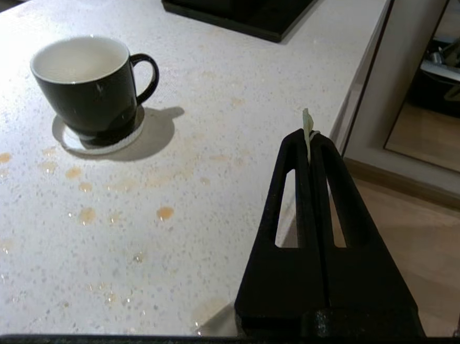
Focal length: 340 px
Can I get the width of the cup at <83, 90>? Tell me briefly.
Best guess: 11.2 centimetres.

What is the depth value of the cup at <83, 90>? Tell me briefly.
Approximately 32.2 centimetres.

